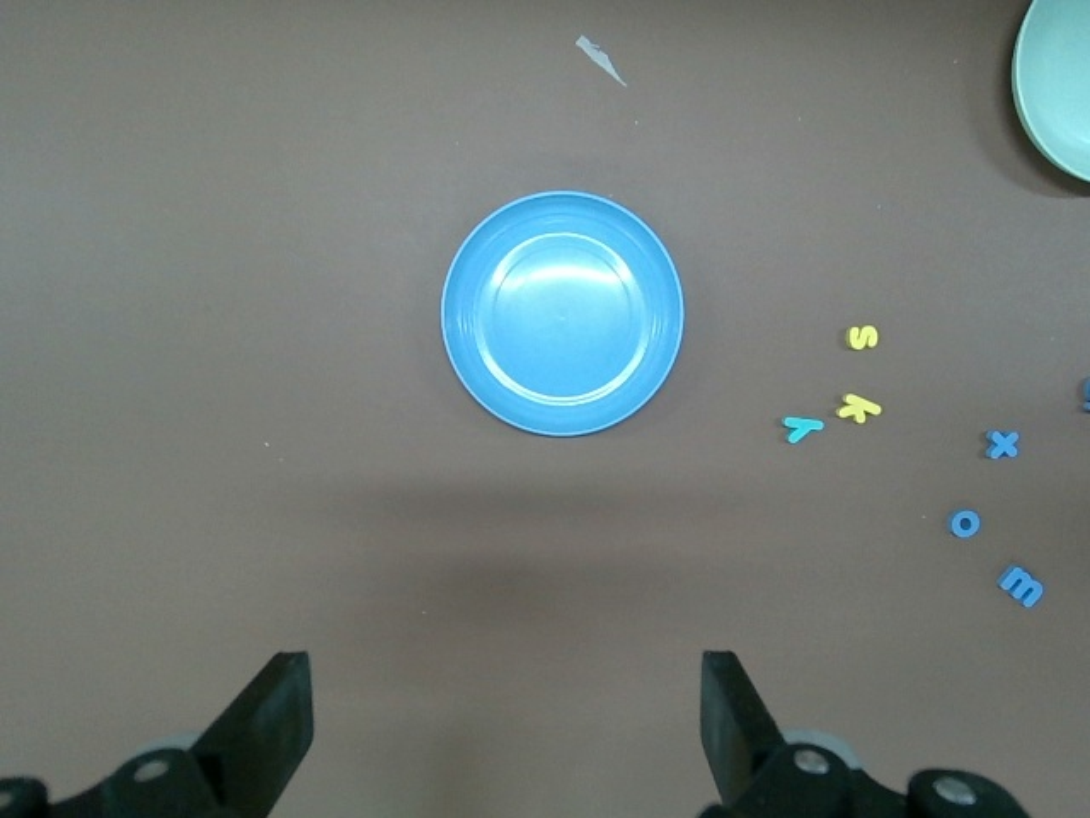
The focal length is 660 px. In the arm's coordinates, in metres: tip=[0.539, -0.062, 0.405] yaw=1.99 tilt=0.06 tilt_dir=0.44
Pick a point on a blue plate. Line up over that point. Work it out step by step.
Blue plate: pixel (562, 293)
Going straight down, the gripper lands at: (537, 424)
Gap right in the picture ≈ 0.023 m
Gap up in the picture ≈ 0.107 m
Picture right, in the arm's axes = (cos(yaw), sin(yaw)) = (cos(1.99), sin(1.99)) = (-0.407, 0.913)
Picture up, in the arm's axes = (-sin(yaw), cos(yaw)) = (-0.913, -0.407)
Move = gap right * picture right + gap up * picture up = 0.023 * (-0.407, 0.913) + 0.107 * (-0.913, -0.407) = (-0.107, -0.023) m
Target = tip + move = (0.539, -0.062) + (-0.107, -0.023) = (0.432, -0.085) m
Distance to move = sqrt((-0.107)^2 + (-0.023)^2) = 0.109 m
Lined up before the move (within 0.02 m)? 0.109 >= 0.02, so no
